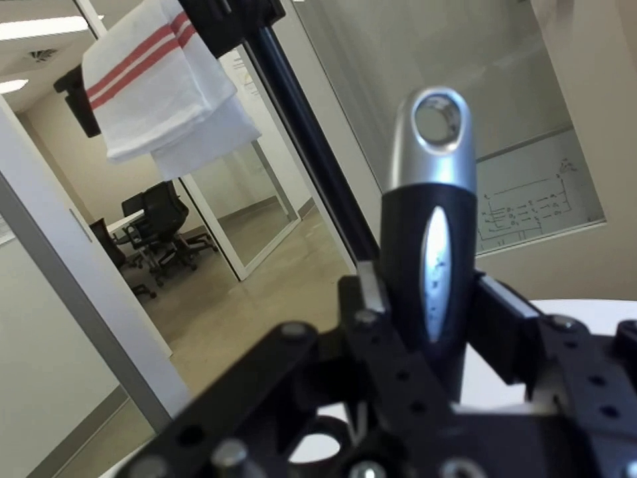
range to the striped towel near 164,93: 20 inches
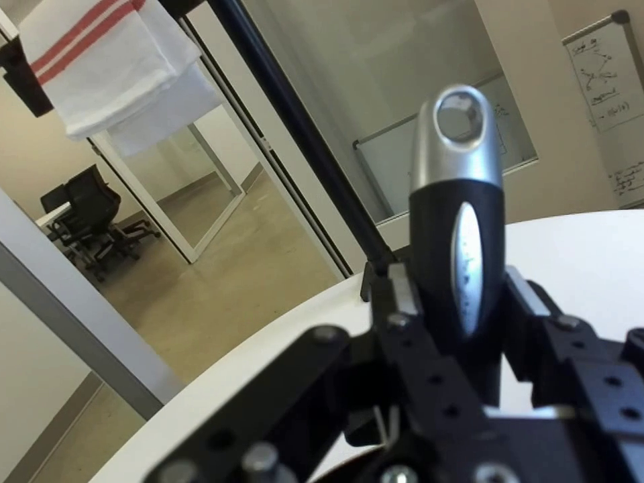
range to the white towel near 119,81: 20 inches
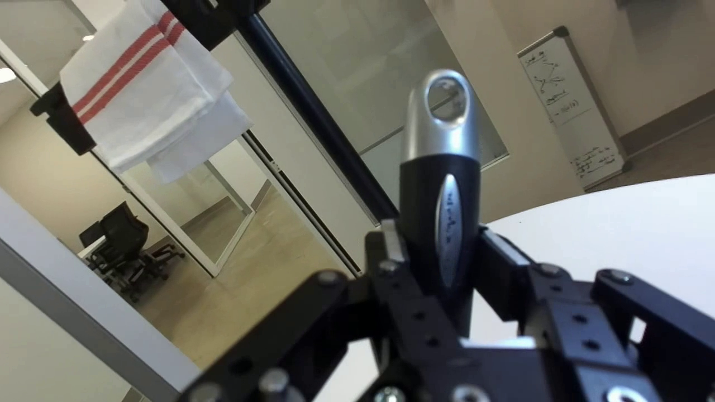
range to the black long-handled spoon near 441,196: 5 inches
